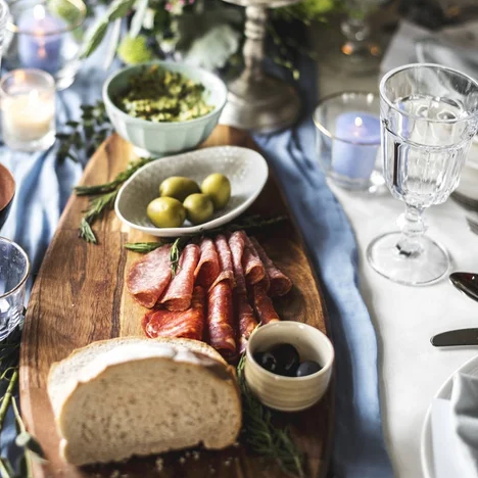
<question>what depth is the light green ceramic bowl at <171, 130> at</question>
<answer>The light green ceramic bowl at <171, 130> appears at a camera distance of 1.042 m.</answer>
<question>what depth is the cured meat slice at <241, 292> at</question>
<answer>The cured meat slice at <241, 292> appears at a camera distance of 0.906 m.</answer>
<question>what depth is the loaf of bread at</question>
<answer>The loaf of bread appears at a camera distance of 0.789 m.</answer>
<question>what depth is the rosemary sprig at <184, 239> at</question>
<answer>The rosemary sprig at <184, 239> appears at a camera distance of 0.962 m.</answer>
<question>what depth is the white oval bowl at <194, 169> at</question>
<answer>The white oval bowl at <194, 169> appears at a camera distance of 1.049 m.</answer>
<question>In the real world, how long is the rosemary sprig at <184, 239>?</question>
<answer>A ruler laid along the rosemary sprig at <184, 239> would read about 0.138 m.</answer>
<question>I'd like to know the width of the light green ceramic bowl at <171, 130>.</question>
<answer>In reality, the light green ceramic bowl at <171, 130> is 0.104 m wide.</answer>
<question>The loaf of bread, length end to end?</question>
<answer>The maximum extent of the loaf of bread is roughly 0.128 m.</answer>
